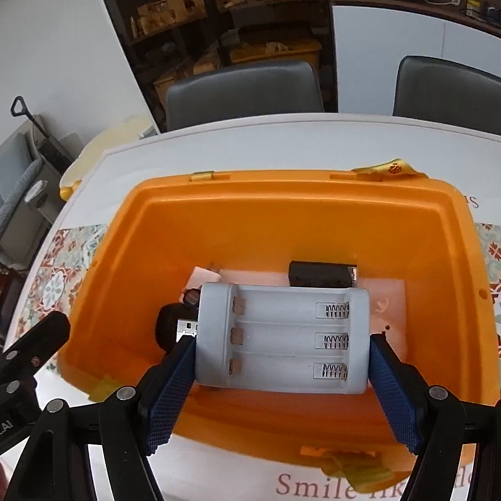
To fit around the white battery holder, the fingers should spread 4.6 centimeters.
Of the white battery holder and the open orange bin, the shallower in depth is the white battery holder.
